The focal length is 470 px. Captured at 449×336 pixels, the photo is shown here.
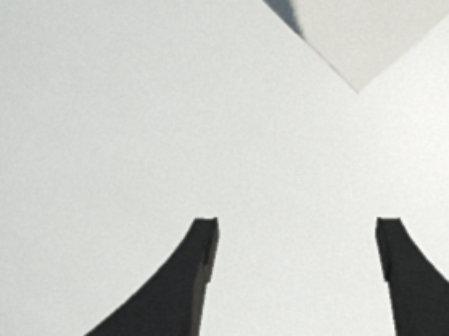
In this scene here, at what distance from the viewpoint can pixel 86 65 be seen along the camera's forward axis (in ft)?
0.656

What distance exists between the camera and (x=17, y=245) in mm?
274

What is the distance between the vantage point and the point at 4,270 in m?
0.291

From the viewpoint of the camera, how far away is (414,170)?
0.677ft
